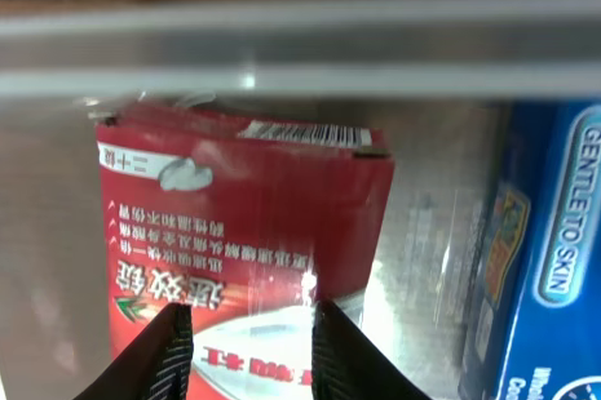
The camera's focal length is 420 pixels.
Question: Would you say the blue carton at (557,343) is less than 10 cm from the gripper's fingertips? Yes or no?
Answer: Yes

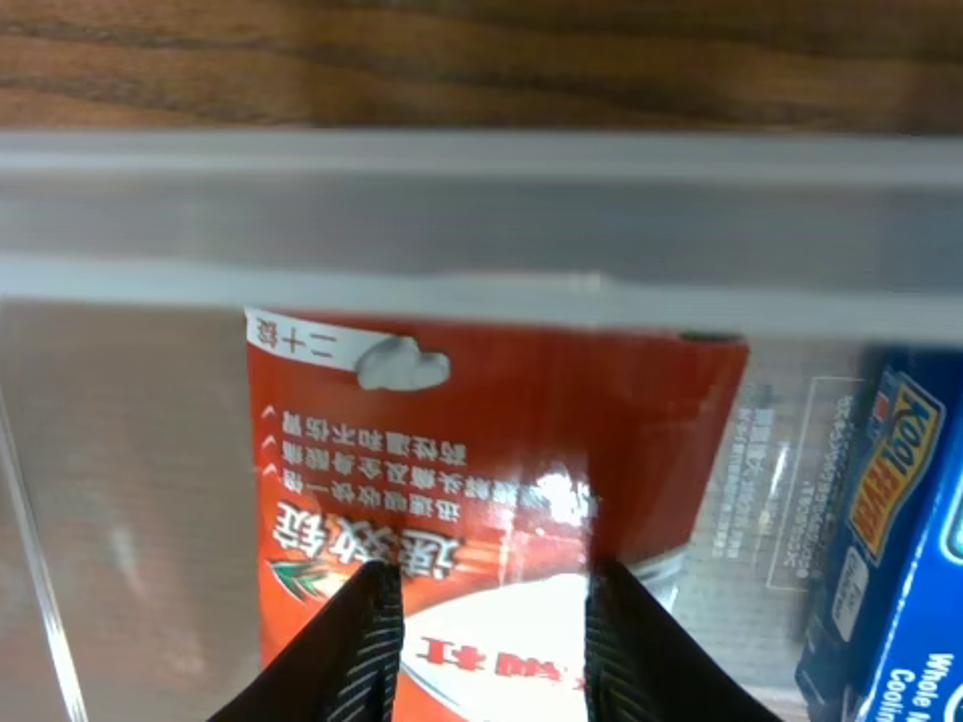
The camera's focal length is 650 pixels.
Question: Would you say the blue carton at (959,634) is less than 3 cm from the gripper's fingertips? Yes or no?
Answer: No

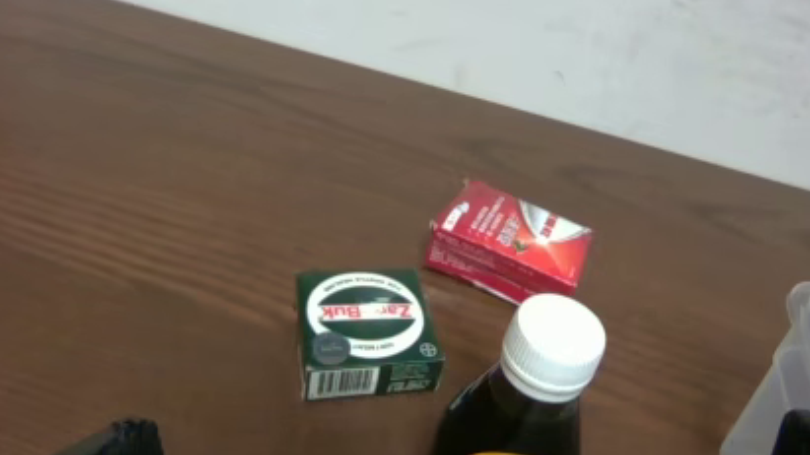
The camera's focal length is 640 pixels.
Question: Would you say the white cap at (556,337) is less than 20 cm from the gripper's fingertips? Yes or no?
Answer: Yes

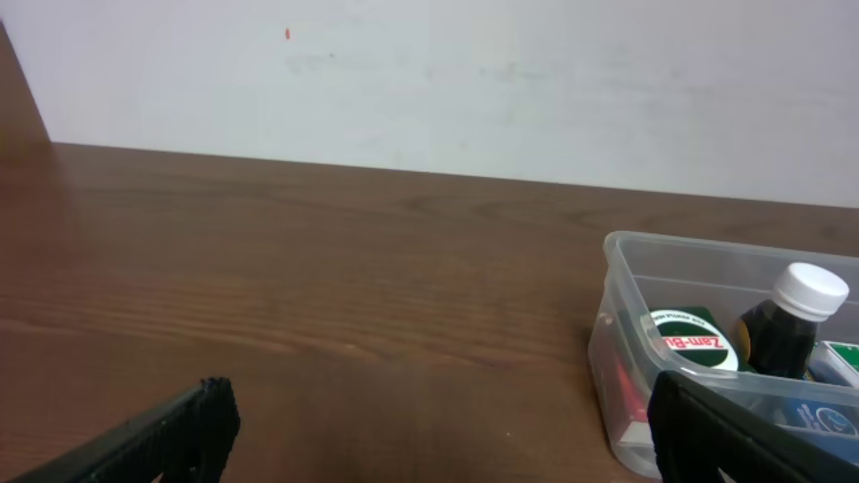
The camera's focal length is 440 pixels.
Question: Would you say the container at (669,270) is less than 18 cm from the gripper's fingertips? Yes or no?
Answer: No

